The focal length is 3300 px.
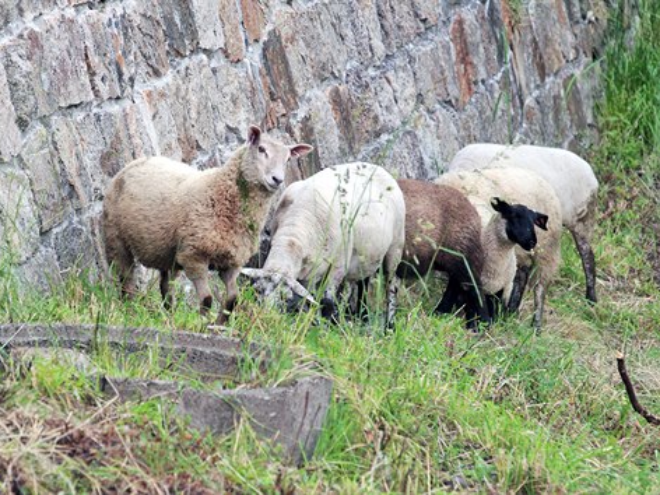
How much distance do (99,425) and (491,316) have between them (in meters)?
8.99

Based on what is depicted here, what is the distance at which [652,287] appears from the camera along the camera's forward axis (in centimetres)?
1972

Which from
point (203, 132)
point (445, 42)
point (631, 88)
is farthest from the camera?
point (631, 88)

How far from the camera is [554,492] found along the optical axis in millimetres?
10422

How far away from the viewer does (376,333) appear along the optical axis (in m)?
12.3

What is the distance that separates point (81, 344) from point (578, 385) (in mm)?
3737

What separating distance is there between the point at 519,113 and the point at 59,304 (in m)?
11.8

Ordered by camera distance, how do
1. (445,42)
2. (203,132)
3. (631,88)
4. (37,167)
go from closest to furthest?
(37,167) → (203,132) → (445,42) → (631,88)

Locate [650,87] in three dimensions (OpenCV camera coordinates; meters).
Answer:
(2.47, -1.23, 25.46)

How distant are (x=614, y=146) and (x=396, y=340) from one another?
12.7m

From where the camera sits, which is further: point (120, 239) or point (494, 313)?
point (494, 313)

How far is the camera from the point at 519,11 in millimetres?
23749

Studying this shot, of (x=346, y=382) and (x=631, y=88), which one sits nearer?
(x=346, y=382)

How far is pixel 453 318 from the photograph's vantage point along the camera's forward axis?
1538 centimetres

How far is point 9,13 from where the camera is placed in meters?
12.6

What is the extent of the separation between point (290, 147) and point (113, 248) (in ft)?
2.70

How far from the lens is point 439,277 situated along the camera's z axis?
19007mm

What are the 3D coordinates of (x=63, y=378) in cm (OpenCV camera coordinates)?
(-76, 38, 946)

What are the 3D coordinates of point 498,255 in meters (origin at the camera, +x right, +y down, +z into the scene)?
(0.90, 0.04, 17.62)

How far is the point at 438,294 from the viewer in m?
18.6

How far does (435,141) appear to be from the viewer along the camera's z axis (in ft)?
67.9

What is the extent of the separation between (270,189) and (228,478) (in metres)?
4.05
